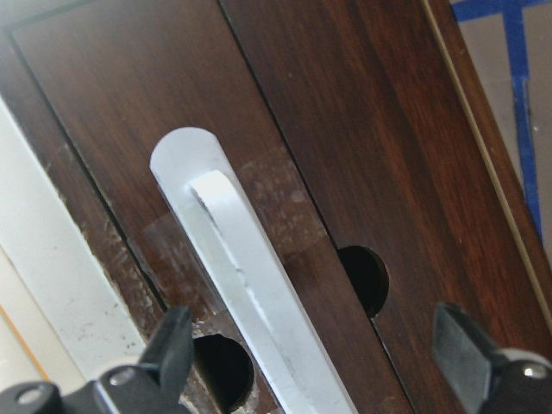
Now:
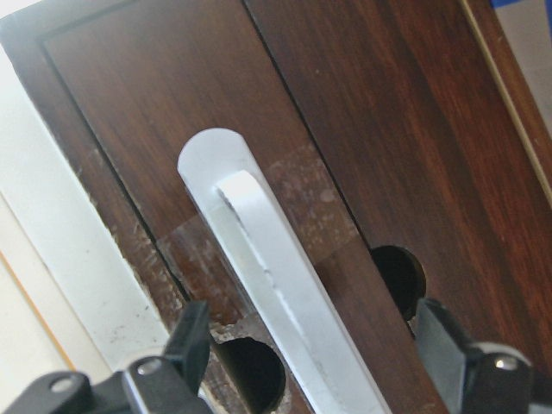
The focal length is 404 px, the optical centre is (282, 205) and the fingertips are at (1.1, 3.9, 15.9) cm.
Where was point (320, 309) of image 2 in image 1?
[290, 308]
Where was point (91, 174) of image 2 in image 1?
[61, 169]
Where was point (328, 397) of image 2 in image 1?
[295, 391]
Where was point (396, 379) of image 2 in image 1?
[359, 373]
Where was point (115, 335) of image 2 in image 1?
[82, 332]
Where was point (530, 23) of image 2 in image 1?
[489, 39]
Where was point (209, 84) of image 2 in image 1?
[183, 83]
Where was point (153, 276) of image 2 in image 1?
[124, 273]
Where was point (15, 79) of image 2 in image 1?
out of view
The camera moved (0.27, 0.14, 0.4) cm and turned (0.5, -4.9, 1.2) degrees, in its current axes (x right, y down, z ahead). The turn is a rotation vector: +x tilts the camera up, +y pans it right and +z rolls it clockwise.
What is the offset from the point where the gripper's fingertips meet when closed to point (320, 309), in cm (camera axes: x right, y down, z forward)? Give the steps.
Same point in image 1: (290, 308)
Lens distortion: small
With the camera's turn undone = (290, 308) rotated by (-0.5, 4.9, -1.2) degrees = (327, 312)
Shift in x = 327 - 320 = 7 px, too small to triangulate
Estimated depth ~ 14.3 cm
Right of the camera = (x - centre x) * depth / focal length = (320 - 282) * 14.3 / 404 = 1.3 cm
Down from the camera = (y - centre y) * depth / focal length = (309 - 205) * 14.3 / 404 = 3.7 cm
From the fingertips = (right, down, depth) - fingertips = (1.3, 3.7, 14.3) - (1.1, 3.9, 15.9) = (0.2, -0.2, -1.6) cm
Between the fingers? yes
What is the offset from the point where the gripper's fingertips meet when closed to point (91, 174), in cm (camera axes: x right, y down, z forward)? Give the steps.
Same point in image 1: (61, 169)
Lens distortion: small
With the camera's turn undone = (61, 169) rotated by (-0.5, 4.9, -1.2) degrees = (103, 178)
Shift in x = 103 - 91 = 12 px
Pixels from centre = 103 - 282 = -179 px
Depth = (focal length * move right - pixels from centre * move ahead) / shift = (404 * 0.27 - (-179) * 0.4) / 12 = (109.08 - (-71.6)) / 12 = 180.68 / 12 = 15.1 cm
Right of the camera = (x - centre x) * depth / focal length = (91 - 282) * 15.1 / 404 = -7.1 cm
Down from the camera = (y - centre y) * depth / focal length = (174 - 205) * 15.1 / 404 = -1.2 cm
From the fingertips = (right, down, depth) - fingertips = (-7.1, -1.2, 15.1) - (1.1, 3.9, 15.9) = (-8.2, -5.1, -0.8) cm
Between the fingers? no
